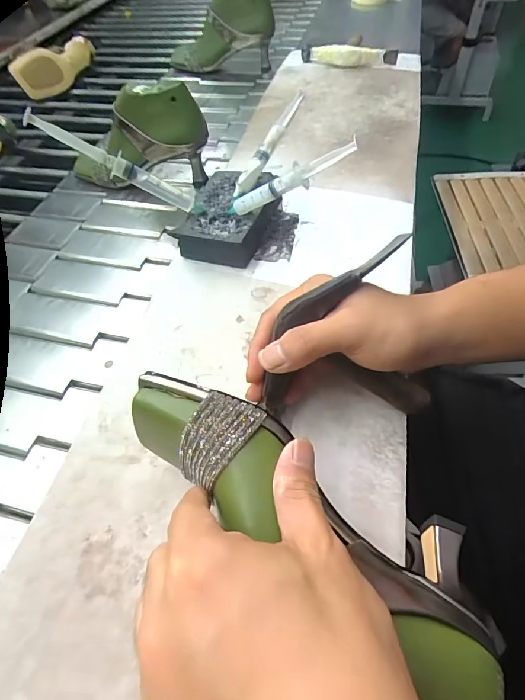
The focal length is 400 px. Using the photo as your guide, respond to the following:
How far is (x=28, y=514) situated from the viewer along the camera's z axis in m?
0.336

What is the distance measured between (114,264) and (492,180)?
920 millimetres

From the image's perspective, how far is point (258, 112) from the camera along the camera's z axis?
648 mm

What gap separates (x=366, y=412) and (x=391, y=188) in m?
0.314

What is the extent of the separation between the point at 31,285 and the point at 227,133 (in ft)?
1.505

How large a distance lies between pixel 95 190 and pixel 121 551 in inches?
22.23

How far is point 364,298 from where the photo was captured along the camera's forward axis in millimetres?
262

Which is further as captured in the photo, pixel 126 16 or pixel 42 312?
pixel 126 16

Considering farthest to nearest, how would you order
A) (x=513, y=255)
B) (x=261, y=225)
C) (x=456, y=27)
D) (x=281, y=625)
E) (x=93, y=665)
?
(x=456, y=27), (x=513, y=255), (x=261, y=225), (x=93, y=665), (x=281, y=625)

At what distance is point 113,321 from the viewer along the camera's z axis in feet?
1.520

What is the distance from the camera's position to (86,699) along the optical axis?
22.0 centimetres

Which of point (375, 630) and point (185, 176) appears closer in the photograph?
point (375, 630)

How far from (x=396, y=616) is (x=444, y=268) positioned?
3.751ft

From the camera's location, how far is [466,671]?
0.597ft

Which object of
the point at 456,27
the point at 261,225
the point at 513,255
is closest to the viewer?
the point at 261,225

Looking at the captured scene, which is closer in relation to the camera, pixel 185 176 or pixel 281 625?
pixel 281 625

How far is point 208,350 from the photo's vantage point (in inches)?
14.10

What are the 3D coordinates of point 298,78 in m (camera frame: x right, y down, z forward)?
(0.064, -0.482, 0.709)

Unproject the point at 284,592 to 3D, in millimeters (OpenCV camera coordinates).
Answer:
(8, 83, 137)

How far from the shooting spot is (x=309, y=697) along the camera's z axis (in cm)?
11.8

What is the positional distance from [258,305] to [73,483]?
0.217 m

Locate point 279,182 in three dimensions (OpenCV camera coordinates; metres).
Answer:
(0.017, -0.160, 0.380)

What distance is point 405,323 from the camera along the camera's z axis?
0.256 m
